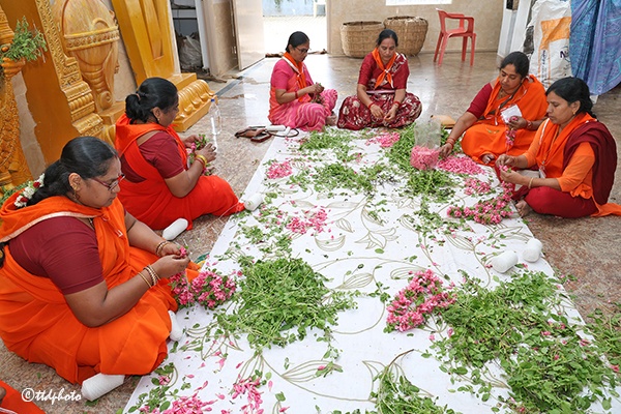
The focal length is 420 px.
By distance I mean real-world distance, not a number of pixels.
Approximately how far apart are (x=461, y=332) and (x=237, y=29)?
718 centimetres

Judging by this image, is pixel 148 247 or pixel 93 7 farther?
pixel 93 7

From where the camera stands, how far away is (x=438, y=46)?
8.36m

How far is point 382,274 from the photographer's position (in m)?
2.36

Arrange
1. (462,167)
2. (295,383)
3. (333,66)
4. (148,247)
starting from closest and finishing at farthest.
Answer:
(295,383), (148,247), (462,167), (333,66)

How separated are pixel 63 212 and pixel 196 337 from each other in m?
0.82

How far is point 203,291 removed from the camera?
2.16m

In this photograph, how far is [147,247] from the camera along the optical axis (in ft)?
7.03

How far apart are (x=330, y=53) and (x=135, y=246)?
8321 millimetres

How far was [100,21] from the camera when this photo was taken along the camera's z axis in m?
3.71

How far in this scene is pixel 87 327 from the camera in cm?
174

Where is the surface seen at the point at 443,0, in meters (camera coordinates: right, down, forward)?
(2.88, -4.48, 9.11)

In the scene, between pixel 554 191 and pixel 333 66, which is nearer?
pixel 554 191

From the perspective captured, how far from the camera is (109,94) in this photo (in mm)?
4043

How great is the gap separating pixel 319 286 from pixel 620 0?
4.80 metres

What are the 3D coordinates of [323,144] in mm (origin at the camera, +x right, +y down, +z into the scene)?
(126, -612, 4105)

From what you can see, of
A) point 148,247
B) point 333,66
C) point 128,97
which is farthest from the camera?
point 333,66

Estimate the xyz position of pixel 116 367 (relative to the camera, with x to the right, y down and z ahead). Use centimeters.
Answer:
(-79, 65, 170)

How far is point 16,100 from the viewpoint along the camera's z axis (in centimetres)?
314

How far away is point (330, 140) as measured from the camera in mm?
4230

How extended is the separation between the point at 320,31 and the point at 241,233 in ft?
38.2

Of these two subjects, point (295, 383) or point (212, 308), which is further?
point (212, 308)

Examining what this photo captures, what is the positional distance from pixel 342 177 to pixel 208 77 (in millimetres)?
4964
